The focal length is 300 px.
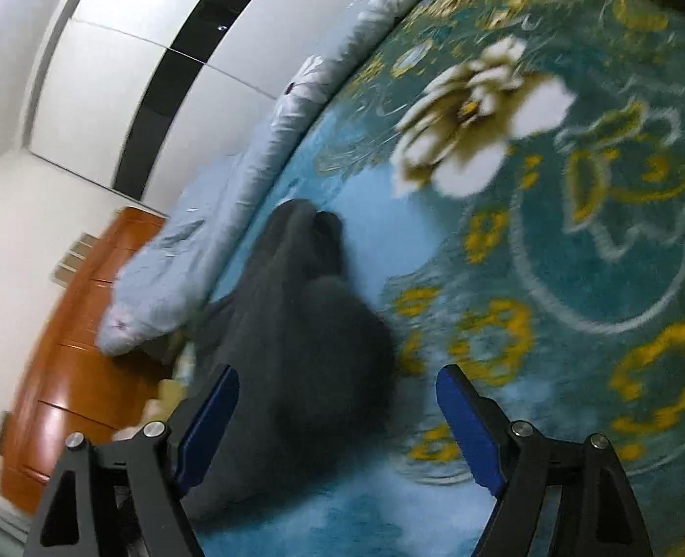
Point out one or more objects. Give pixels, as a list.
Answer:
- wooden headboard (68, 368)

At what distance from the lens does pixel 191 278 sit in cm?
76.0

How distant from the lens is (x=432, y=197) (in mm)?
171

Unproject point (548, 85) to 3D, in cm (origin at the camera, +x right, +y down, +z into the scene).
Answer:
(11.8, -11.1, 11.4)

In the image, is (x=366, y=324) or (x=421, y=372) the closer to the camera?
(x=421, y=372)

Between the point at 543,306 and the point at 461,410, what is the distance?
5.1 centimetres

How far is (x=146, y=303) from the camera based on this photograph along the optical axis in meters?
0.818

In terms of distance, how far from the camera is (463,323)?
0.124 meters

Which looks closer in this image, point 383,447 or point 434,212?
point 383,447

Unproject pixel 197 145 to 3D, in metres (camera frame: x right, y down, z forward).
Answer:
(-0.886, -0.824, 1.569)

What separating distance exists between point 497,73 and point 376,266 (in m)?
0.170

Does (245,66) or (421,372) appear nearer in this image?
(421,372)

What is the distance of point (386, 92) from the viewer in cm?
31.3

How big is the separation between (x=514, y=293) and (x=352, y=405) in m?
0.090

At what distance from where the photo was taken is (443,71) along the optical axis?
0.217 meters

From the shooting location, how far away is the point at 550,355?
0.283 ft

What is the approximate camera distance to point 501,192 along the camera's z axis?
128mm

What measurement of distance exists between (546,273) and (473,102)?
139 mm
